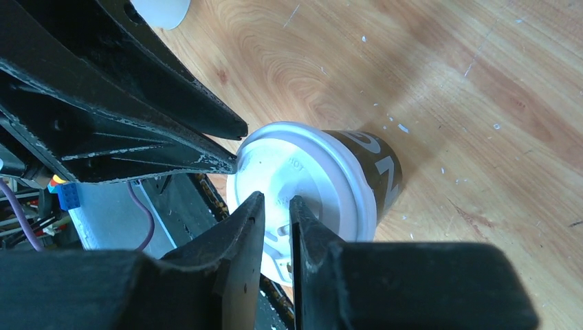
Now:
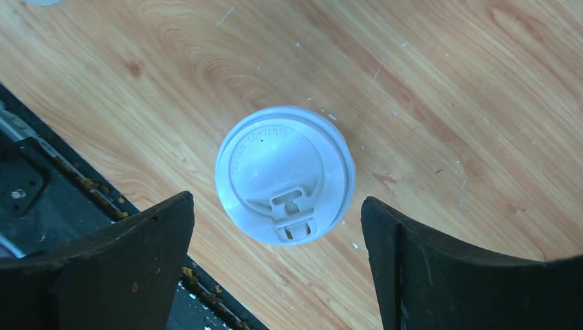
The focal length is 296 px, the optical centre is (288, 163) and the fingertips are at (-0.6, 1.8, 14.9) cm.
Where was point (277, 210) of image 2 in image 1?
[282, 242]
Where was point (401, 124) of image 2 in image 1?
[507, 143]
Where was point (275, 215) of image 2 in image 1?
[280, 247]
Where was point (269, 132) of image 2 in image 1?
[267, 154]
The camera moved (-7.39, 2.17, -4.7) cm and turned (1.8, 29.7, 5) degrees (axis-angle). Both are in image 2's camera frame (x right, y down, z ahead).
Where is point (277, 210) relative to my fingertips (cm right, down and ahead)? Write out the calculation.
Same point in image 1: (282, 242)
Lens distortion: small
Without the rotation = (282, 242) rotated by (-1.8, -29.7, -5) degrees = (120, 273)
Disparity in x = 120 - 277 = -157 px
Pixels from centre = 120 - 288 = -168 px
Depth = (focal length × move right - pixels from centre × move ahead) / disparity = (296 × (-7.39) - (-168) × (-4.7)) / (-157) = (-2187.44 - 789.6) / (-157) = -2977.04 / (-157) = 19.0 cm
Right of the camera = (x - centre x) × depth / focal length = (277 - 288) × 19.0 / 296 = -0.7 cm
Down from the camera = (y - centre y) × depth / focal length = (210 - 163) × 19.0 / 296 = 3.0 cm
From the fingertips = (right, down, depth) - fingertips = (-0.7, 3.0, 19.0) - (-0.6, 1.8, 14.9) = (-0.1, 1.2, 4.1) cm
Between the fingers? no
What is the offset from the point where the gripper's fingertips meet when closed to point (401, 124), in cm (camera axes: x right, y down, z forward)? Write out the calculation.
Same point in image 1: (507, 143)
Lens distortion: small
Without the rotation = (507, 143) rotated by (-1.8, -29.7, -5) degrees = (322, 146)
Disparity in x = 322 - 401 = -79 px
Pixels from centre = 322 - 288 = 34 px
Depth = (focal length × move right - pixels from centre × move ahead) / disparity = (296 × (-7.39) - 34 × (-4.7)) / (-79) = (-2187.44 - (-159.8)) / (-79) = -2027.64 / (-79) = 25.7 cm
Right of the camera = (x - centre x) × depth / focal length = (401 - 288) × 25.7 / 296 = 9.8 cm
Down from the camera = (y - centre y) × depth / focal length = (124 - 163) × 25.7 / 296 = -3.4 cm
From the fingertips = (right, down, depth) - fingertips = (9.8, -3.4, 25.7) - (-0.6, 1.8, 14.9) = (10.4, -5.2, 10.8) cm
Between the fingers? no
